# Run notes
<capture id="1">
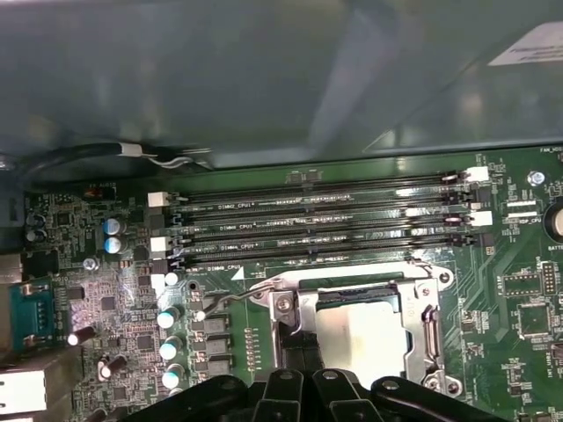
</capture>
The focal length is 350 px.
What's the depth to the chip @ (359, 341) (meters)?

Somewhere near 0.168 m.

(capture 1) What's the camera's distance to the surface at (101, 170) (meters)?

I'd estimate 0.157 m.

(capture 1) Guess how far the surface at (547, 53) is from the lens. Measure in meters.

I'd say 0.072 m.

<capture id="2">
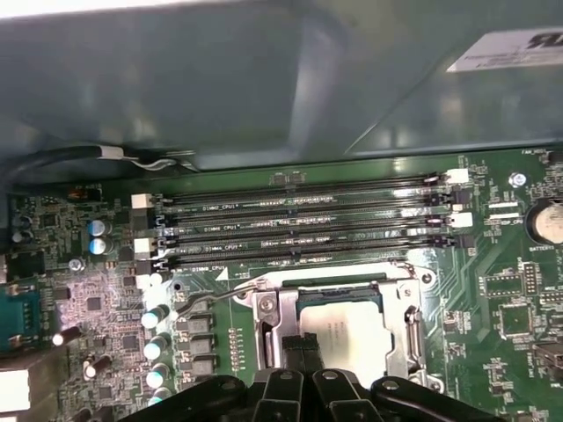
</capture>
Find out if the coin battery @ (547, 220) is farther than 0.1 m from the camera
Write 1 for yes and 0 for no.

1

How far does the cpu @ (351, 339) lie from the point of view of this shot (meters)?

Approximately 0.169 m.

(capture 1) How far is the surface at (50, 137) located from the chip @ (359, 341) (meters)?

About 0.152 m apart.

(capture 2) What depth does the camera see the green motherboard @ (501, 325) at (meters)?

Maybe 0.178 m.

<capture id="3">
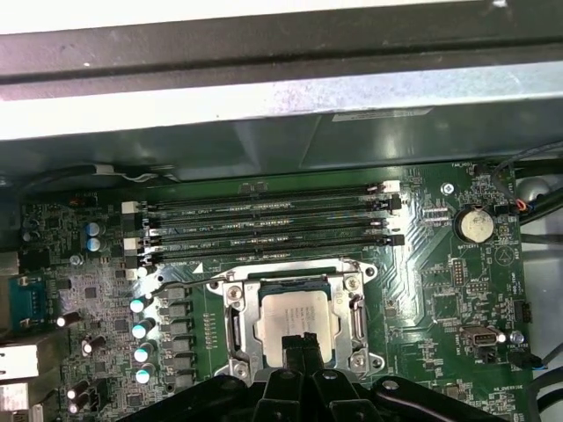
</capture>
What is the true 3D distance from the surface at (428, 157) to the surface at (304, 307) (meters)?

It's about 0.110 m.

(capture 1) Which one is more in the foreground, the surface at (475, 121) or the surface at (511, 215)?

The surface at (475, 121), by the look of it.

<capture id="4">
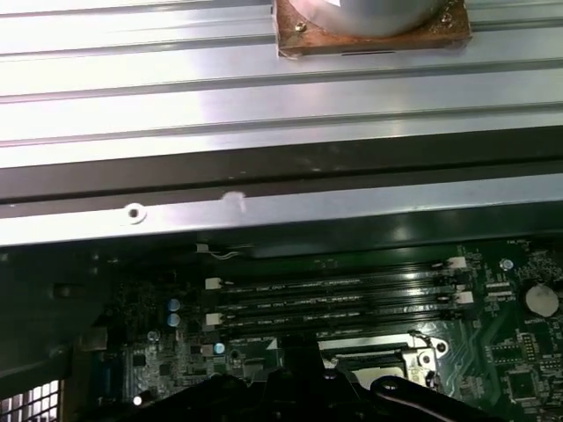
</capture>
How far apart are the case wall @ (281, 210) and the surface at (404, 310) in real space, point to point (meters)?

They're about 0.168 m apart.

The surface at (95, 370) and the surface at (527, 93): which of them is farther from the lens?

The surface at (527, 93) is the farther one.

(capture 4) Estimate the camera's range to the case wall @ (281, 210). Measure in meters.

The camera is 0.080 m from the case wall @ (281, 210).

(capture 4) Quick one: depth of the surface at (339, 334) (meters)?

Maybe 0.214 m.

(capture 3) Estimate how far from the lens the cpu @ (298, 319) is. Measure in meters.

It's roughly 0.202 m from the lens.

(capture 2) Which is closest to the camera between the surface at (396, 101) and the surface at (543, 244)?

Pretty sure it's the surface at (396, 101).

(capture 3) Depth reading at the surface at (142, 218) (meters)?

0.200 m from the camera.

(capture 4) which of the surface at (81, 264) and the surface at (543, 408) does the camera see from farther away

It's the surface at (543, 408).

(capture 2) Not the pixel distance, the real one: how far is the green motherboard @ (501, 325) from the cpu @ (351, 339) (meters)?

Around 0.080 m.

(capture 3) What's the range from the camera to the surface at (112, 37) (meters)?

The surface at (112, 37) sits about 0.061 m away.

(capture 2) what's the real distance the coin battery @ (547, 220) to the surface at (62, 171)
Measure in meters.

Just about 0.230 m.

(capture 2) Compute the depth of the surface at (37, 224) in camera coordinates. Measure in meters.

Close to 0.175 m.

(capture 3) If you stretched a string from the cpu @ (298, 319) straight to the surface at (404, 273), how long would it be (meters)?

Close to 0.070 m.

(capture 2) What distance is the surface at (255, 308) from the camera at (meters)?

Estimated at 0.172 m.

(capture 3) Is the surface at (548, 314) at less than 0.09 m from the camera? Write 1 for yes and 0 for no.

0

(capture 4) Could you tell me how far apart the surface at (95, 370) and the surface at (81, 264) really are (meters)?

0.089 m

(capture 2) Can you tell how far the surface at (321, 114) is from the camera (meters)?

Its depth is about 0.107 m.

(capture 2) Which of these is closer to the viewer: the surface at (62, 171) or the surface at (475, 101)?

The surface at (475, 101) is closer to the camera.

